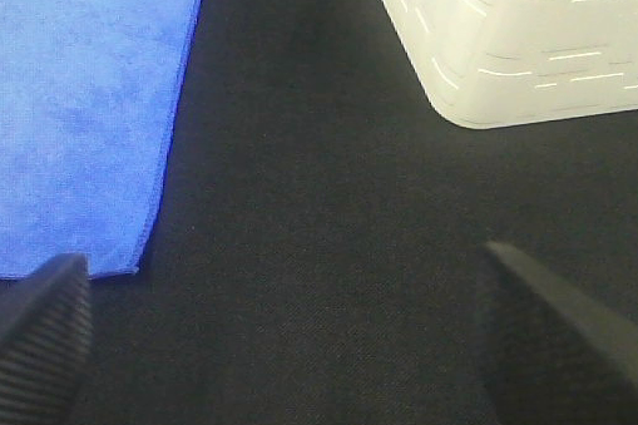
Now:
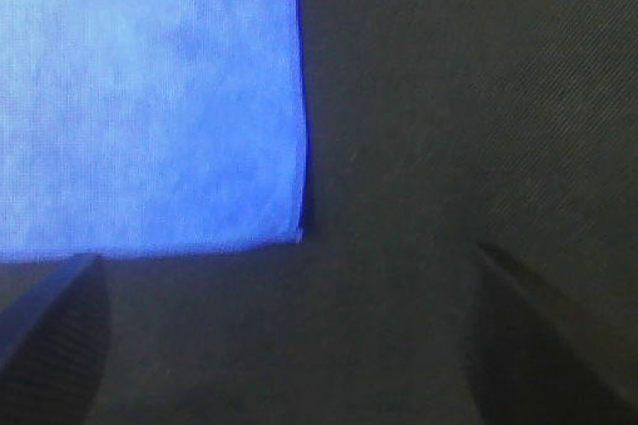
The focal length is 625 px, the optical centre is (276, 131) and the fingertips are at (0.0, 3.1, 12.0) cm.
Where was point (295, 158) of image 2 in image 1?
[145, 220]
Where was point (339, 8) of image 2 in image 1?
[206, 124]
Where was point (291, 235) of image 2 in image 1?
[128, 270]
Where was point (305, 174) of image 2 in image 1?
[150, 232]
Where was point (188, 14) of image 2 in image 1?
[85, 101]
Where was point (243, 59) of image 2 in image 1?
[123, 143]
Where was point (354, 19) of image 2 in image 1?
[215, 134]
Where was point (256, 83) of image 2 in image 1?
[126, 162]
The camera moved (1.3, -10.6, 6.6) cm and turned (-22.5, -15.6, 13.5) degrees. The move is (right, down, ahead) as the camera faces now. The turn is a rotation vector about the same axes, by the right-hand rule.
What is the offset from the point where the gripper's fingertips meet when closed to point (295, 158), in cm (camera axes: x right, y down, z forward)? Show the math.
Same point in image 1: (145, 220)
Lens distortion: small
Without the rotation = (145, 220) rotated by (22.5, 15.6, -13.5) degrees = (312, -20)
Parallax in y = -20 − 158 = -178 px
Pixels from centre = -20 − 131 = -151 px
Depth = (focal length × move down − pixels from centre × move ahead) / parallax = (625 × (-10.6) − (-151) × 6.6) / (-178) = (-6625 − (-996.6)) / (-178) = -5628.4 / (-178) = 31.6 cm
Right of the camera = (x − centre x) × depth / focal length = (295 − 276) × 31.6 / 625 = 1.0 cm
Down from the camera = (y − centre y) × depth / focal length = (158 − 131) × 31.6 / 625 = 1.4 cm
From the fingertips = (right, down, depth) − fingertips = (1.0, 1.4, 31.6) − (0.0, 3.1, 12.0) = (1.0, -1.7, 19.6) cm
Would closing now pinch that exact spot? no
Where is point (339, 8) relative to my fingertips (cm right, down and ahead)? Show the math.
Same point in image 1: (206, 124)
Lens distortion: small
Without the rotation = (206, 124) rotated by (22.5, 15.6, -13.5) degrees = (348, -139)
Parallax in y = -139 − 8 = -147 px
Pixels from centre = -139 − 131 = -270 px
Depth = (focal length × move down − pixels from centre × move ahead) / parallax = (625 × (-10.6) − (-270) × 6.6) / (-147) = (-6625 − (-1782)) / (-147) = -4843 / (-147) = 32.9 cm
Right of the camera = (x − centre x) × depth / focal length = (339 − 276) × 32.9 / 625 = 3.3 cm
Down from the camera = (y − centre y) × depth / focal length = (8 − 131) × 32.9 / 625 = -6.5 cm
From the fingertips = (right, down, depth) − fingertips = (3.3, -6.5, 32.9) − (0.0, 3.1, 12.0) = (3.3, -9.6, 20.9) cm
Would closing now pinch that exact spot? no
